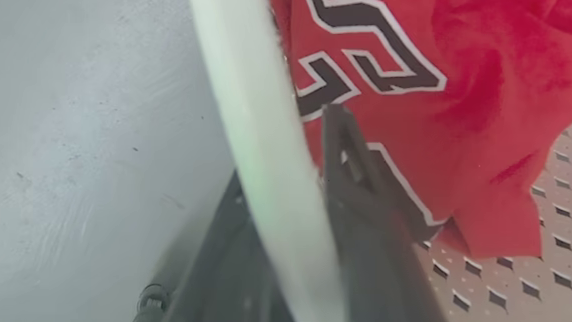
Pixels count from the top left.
[request] Depth of the spot at pixel (80, 121) from the viewer? (Unit: centimetres) No need to be exact. Return JSON.
[reply] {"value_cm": 41}
[request] Tell me the distance from the camera to the spot at pixel (75, 138). (Unit: centimetres) No need to be exact. Return JSON.
[reply] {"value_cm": 41}
[request] I need to know: is the spot at pixel (3, 5) over 90 cm from the camera? Return JSON.
[reply] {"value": false}
[request] What's the depth to the spot at pixel (89, 3)? (Unit: centimetres) No need to be exact. Return JSON.
[reply] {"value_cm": 38}
[request] Tell me the distance from the viewpoint to the spot at pixel (150, 46). (Unit: centimetres) No need to be exact. Return JSON.
[reply] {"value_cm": 39}
